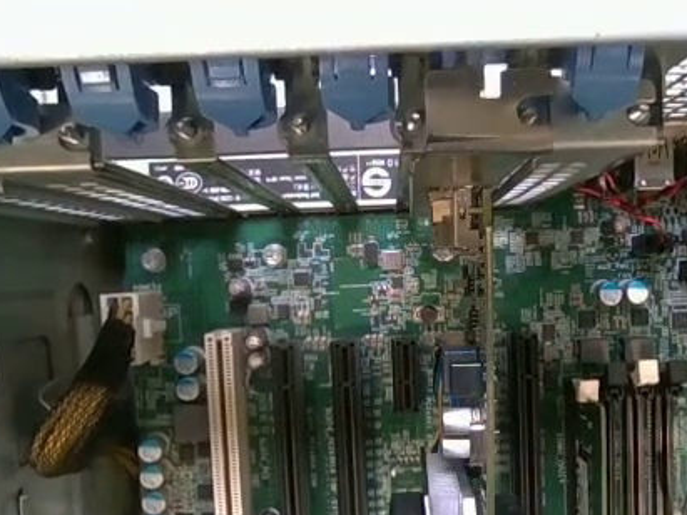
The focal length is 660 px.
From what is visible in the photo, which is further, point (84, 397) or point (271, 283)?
point (271, 283)

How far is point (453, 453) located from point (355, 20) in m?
0.100

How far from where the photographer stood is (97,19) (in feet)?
0.262

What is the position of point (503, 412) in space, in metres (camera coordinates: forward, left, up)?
(0.221, -0.056, -0.054)

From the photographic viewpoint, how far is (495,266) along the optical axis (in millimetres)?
226

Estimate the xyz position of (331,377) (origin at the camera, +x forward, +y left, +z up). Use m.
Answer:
(0.225, 0.004, -0.041)

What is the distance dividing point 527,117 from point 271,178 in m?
0.060

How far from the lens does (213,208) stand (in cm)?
20.4

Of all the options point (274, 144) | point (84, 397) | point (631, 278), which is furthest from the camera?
point (631, 278)

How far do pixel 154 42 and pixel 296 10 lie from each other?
0.66 inches

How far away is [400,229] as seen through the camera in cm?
22.8

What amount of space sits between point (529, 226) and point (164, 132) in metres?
0.141

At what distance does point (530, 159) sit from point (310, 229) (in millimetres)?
114

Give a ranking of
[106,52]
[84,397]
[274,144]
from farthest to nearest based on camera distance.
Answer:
1. [84,397]
2. [274,144]
3. [106,52]

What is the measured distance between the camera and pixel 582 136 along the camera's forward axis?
11.7 centimetres

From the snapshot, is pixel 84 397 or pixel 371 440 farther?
pixel 371 440

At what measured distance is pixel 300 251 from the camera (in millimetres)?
231

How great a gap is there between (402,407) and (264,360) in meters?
0.049

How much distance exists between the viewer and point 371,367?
0.747ft

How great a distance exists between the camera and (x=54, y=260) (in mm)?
204

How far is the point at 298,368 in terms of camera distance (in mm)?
227

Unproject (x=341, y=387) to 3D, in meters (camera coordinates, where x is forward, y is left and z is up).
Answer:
(0.224, 0.000, -0.044)
